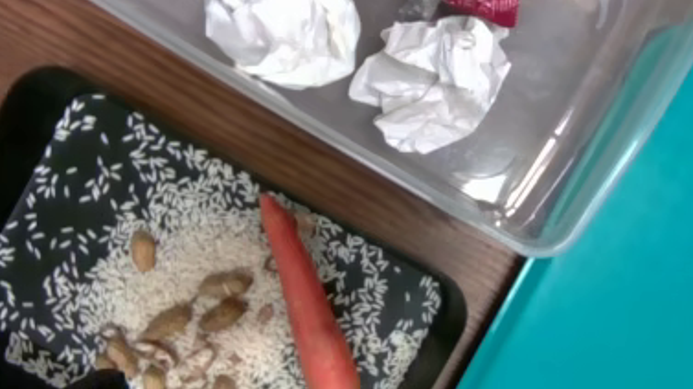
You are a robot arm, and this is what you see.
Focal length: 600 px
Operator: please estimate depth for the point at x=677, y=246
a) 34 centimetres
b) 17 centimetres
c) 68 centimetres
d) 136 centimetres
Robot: a)
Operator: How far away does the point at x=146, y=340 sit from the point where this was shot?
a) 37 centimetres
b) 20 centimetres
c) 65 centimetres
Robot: a)
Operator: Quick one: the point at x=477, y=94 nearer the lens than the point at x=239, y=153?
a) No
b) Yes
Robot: b)
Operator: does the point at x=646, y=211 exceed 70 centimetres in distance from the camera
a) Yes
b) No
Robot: b)
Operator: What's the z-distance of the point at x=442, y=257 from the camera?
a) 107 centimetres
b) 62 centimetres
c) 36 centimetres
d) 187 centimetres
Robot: c)
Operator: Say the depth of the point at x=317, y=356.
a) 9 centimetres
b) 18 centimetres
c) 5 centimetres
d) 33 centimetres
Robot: d)
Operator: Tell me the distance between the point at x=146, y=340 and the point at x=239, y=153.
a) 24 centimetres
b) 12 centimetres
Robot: b)
